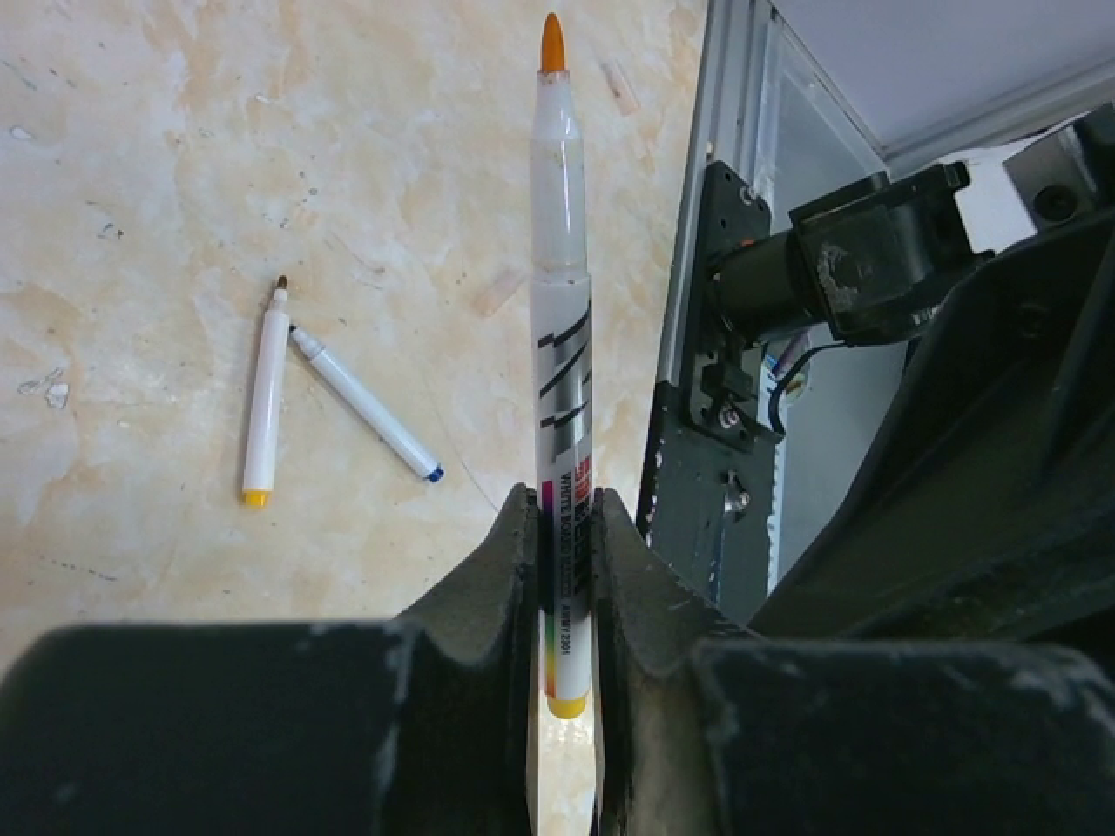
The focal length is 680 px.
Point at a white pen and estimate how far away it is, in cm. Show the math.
Location: (342, 382)
Edge pixels: (290, 327), (437, 478)
Apparent size = √((437 - 290)² + (478 - 327)²) = 211 px
True size ≈ 8.4 cm
Distance from the camera = focal length · true size / apparent size = 680 · 8.4 / 211 = 27.1 cm
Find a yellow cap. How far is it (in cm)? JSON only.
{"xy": [567, 709], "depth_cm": 14.1}
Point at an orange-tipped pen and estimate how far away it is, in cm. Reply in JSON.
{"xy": [551, 33], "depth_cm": 9.2}
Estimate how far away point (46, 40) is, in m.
0.222
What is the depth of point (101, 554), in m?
0.211
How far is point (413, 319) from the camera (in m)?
0.301
